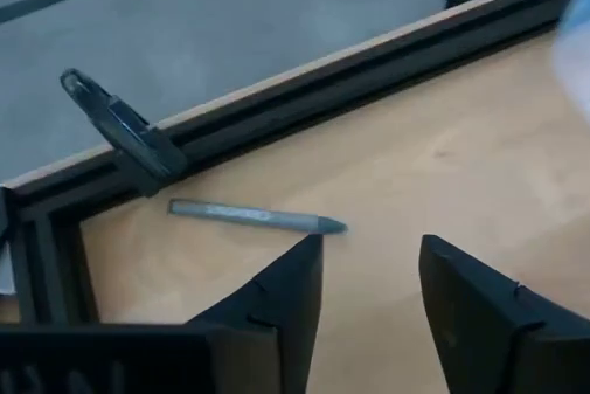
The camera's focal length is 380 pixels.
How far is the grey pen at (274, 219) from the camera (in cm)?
19.5
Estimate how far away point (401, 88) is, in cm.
20.8
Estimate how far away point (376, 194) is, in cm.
19.4
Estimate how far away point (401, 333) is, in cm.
17.4
